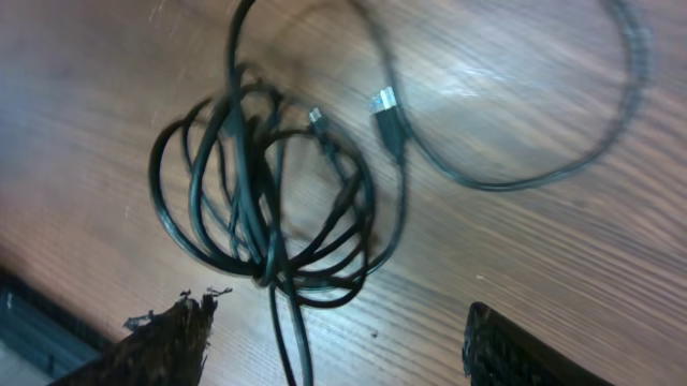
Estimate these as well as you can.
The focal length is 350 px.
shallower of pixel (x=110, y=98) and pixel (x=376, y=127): pixel (x=376, y=127)
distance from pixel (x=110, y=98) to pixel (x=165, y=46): 7 cm
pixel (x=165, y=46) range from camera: 25 cm
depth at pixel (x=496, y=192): 21 cm
